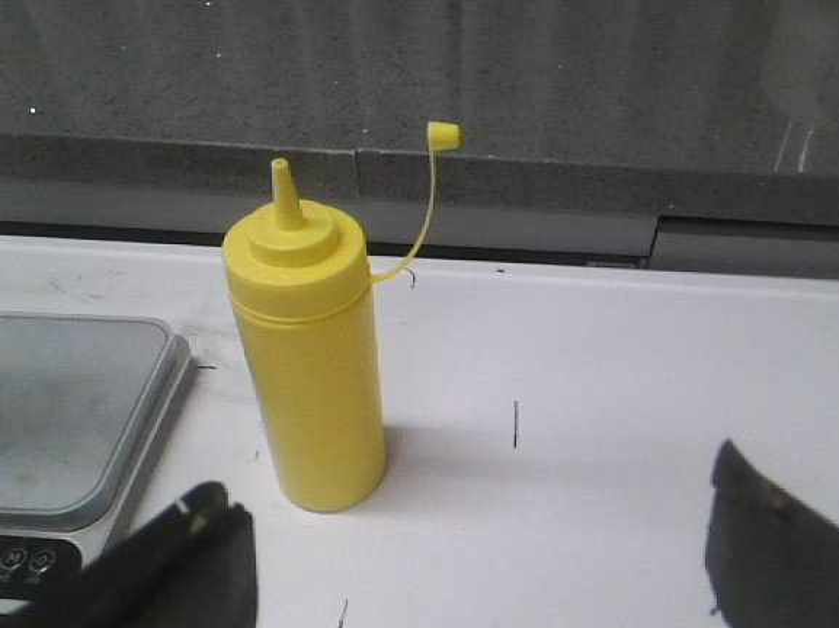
Splitting the photo into two halves along a vertical line through the gripper, is the tall yellow plastic squeeze bottle near (x=295, y=260) missing from the right or left part?
Answer: right
If you push the tall yellow plastic squeeze bottle near (x=295, y=260) sideways from its right side, as seen from the camera, does it move away from the gripper or toward the gripper?
Answer: away from the gripper
